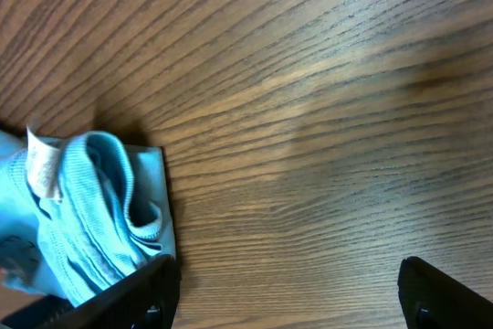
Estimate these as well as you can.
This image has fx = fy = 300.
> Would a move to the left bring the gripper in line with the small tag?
Yes
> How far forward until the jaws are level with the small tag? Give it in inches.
3.7 in
